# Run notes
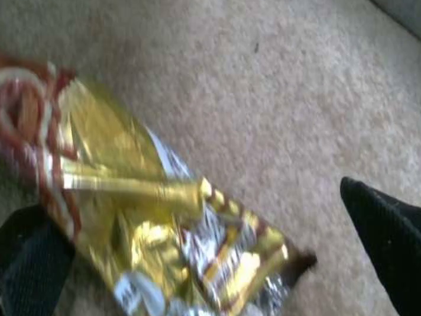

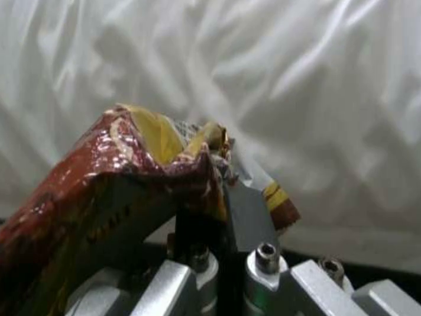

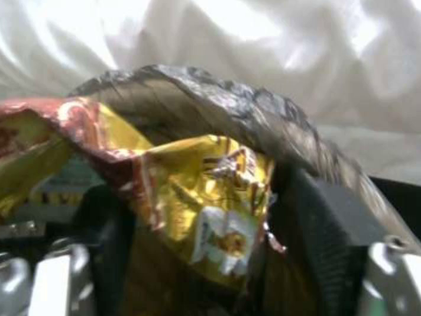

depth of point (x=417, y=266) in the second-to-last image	30.4 centimeters
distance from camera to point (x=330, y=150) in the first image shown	22.2 centimeters
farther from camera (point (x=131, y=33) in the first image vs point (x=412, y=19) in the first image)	Point (x=412, y=19) in the first image
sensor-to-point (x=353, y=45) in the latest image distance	23.1 centimeters
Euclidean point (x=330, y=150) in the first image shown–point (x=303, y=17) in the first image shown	10.3 centimeters
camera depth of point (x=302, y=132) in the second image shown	27.7 centimeters
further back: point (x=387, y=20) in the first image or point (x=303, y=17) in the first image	Point (x=387, y=20) in the first image
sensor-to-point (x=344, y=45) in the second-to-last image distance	25.5 centimeters
